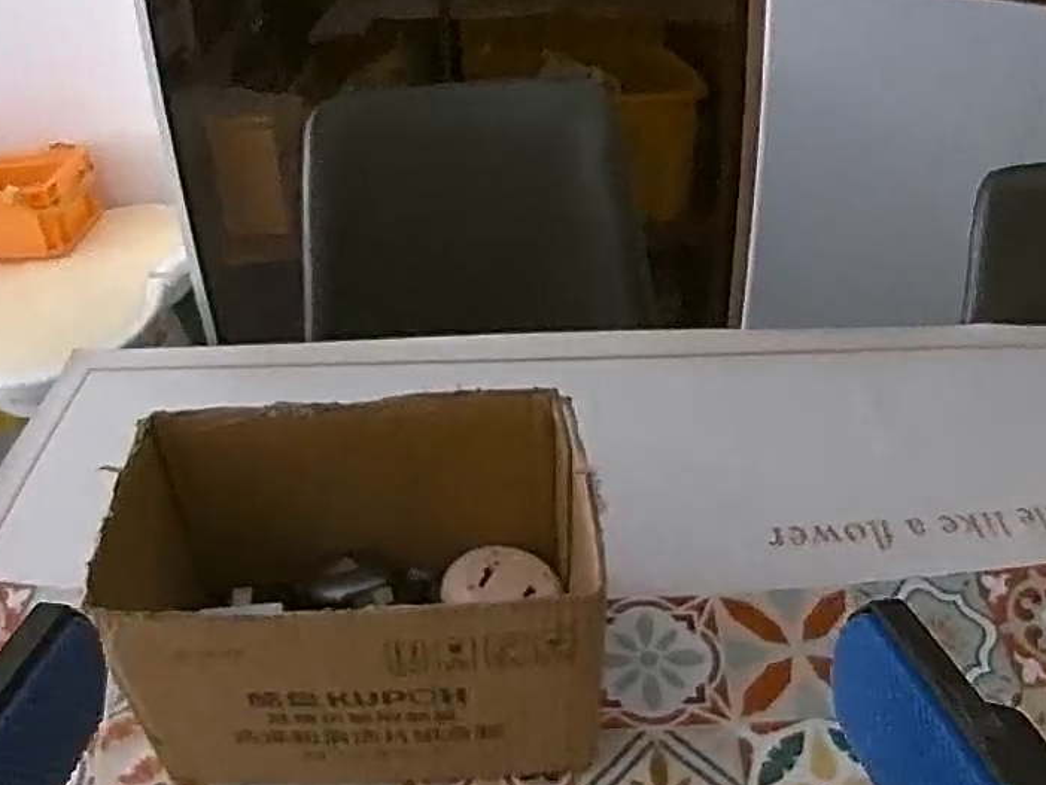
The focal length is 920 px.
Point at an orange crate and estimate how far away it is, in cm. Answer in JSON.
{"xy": [27, 206], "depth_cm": 149.4}
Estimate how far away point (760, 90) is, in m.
1.11
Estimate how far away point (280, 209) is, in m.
1.47
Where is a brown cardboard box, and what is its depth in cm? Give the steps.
Pixel: (227, 501)
Endpoints: (332, 405), (359, 781)
Size in pixels = sqrt((359 - 332)^2 + (781 - 405)^2) = 377 px
Physical size ≈ 20.1 cm
Distance from the camera = focal length * physical size / size in pixels = 920 * 20.1 / 377 = 49.1 cm
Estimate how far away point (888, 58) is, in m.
1.05
